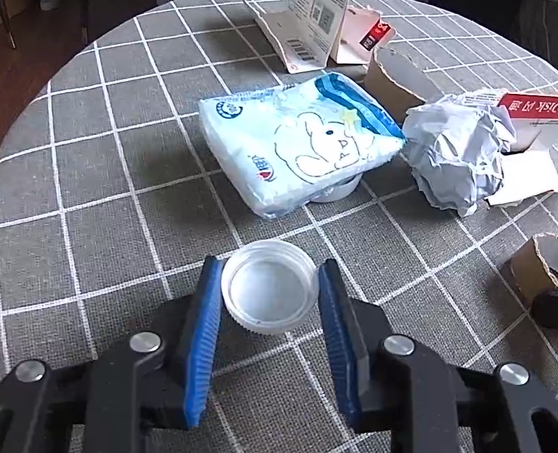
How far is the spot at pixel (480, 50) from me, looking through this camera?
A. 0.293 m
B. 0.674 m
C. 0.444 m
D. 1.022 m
A. 0.293 m
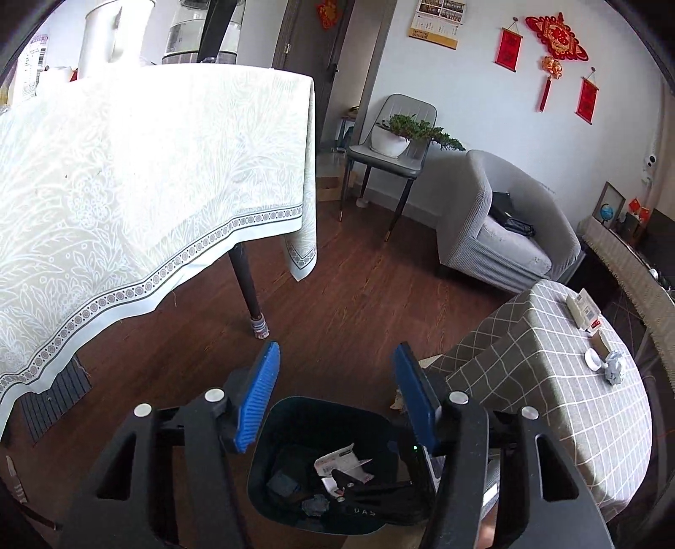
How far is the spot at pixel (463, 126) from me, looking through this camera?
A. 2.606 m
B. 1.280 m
B. 1.280 m
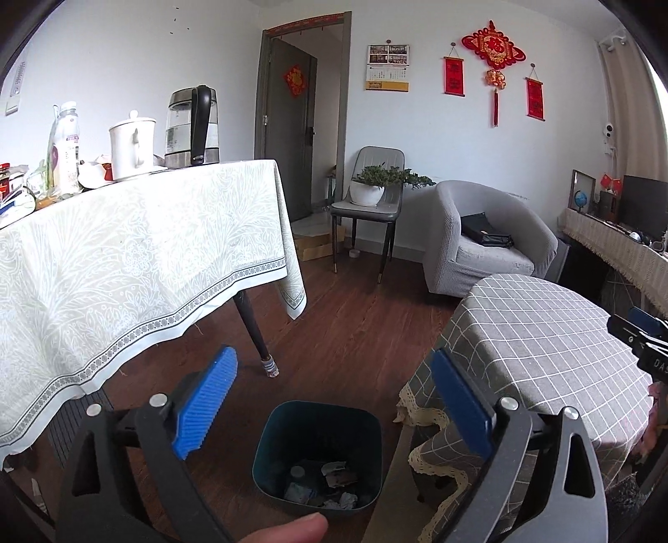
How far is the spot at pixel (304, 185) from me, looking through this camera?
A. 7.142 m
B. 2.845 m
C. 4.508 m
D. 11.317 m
B. 2.845 m
